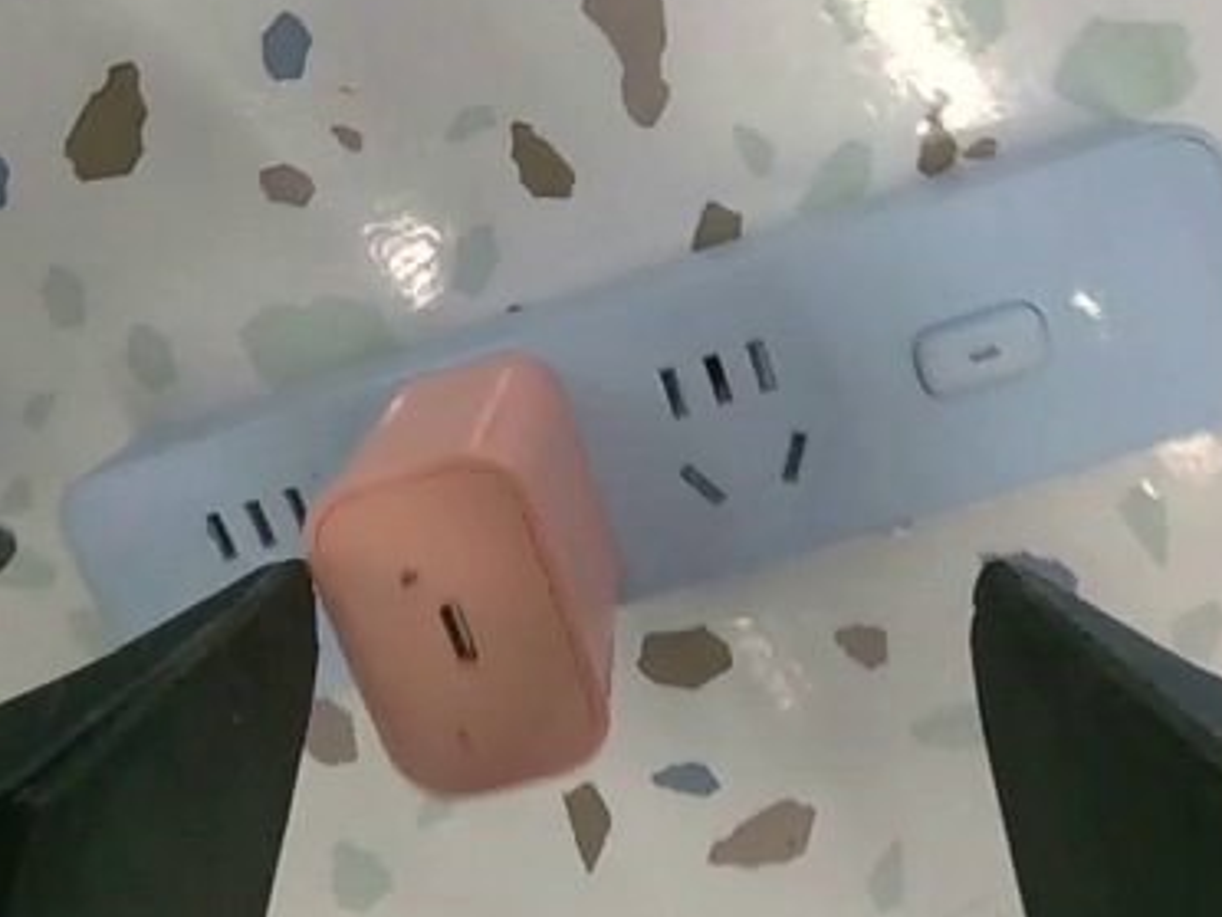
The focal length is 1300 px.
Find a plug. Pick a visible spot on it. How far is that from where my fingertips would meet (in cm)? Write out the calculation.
Where the fingertips would meet: pixel (641, 596), depth ~ 14.9 cm
Plug: pixel (464, 586), depth ~ 14.4 cm
Forward = object depth - fingertip depth = 14.4 - 14.9 = -0.5 cm
Right of the fingertips ~ -2.0 cm
Down from the fingertips ~ -0.2 cm
Straight-line distance = sqrt(forward**2 + right**2 + down**2) = sqrt((-0.5)**2 + (-2.0)**2 + (-0.2)**2) = 2.1 cm
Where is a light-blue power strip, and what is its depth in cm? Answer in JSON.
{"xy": [973, 340], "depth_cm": 17.8}
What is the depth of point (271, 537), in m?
0.192
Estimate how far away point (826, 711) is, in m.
0.227
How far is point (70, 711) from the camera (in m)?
0.099
